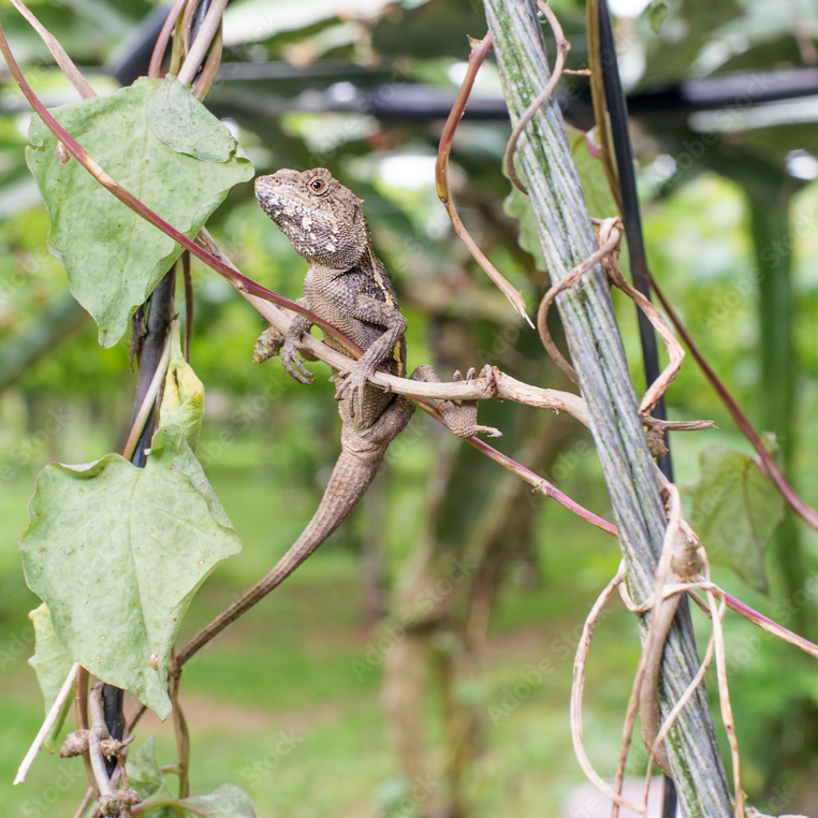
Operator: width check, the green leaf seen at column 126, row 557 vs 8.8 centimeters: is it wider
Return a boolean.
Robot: false
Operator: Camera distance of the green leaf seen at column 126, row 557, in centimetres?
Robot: 23.4
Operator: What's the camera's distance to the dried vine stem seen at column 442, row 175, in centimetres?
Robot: 25.4
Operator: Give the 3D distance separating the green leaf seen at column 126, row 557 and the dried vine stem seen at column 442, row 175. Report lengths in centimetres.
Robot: 10.0
